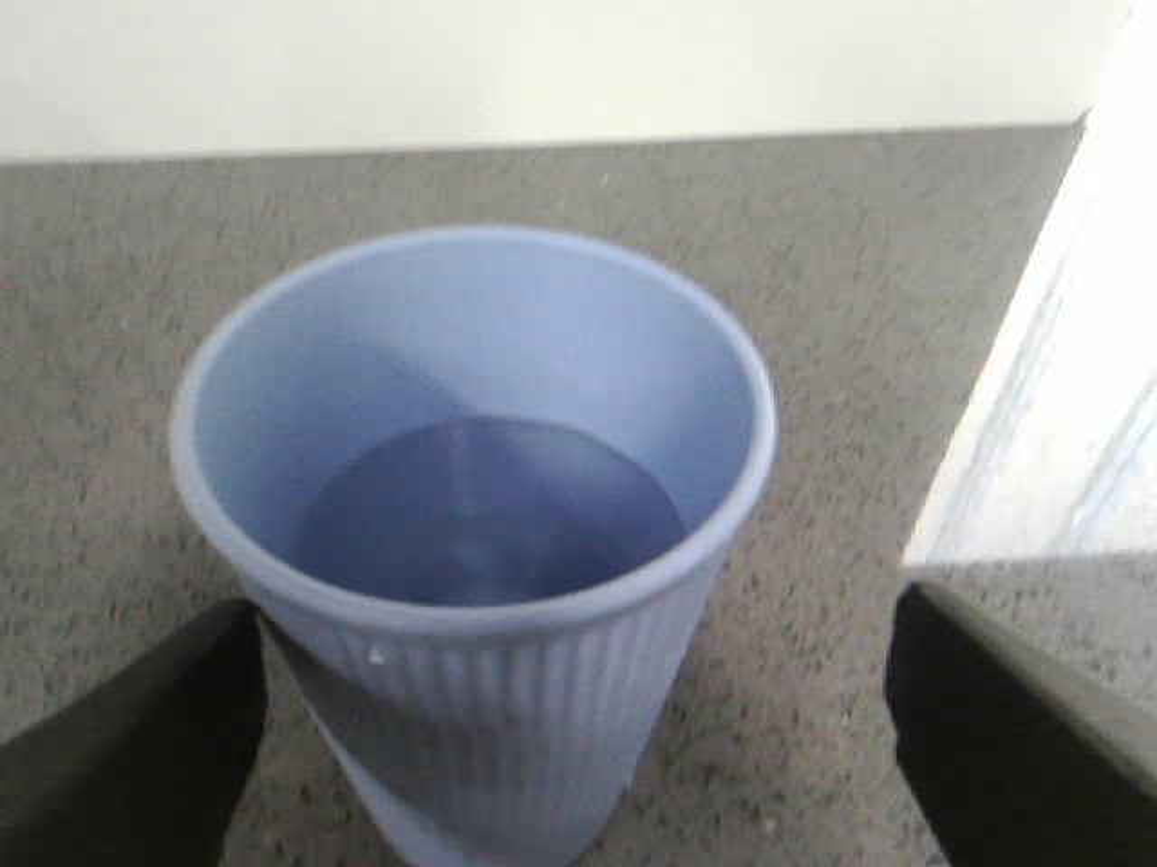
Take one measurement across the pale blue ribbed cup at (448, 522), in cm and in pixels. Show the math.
Physical size ≈ 7.8 cm
Edges: (178, 399), (691, 633)
Apparent size = sqrt((691 - 178)^2 + (633 - 399)^2) = 564 px
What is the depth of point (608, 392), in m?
0.153
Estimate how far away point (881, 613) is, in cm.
22.9
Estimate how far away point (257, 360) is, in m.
0.135
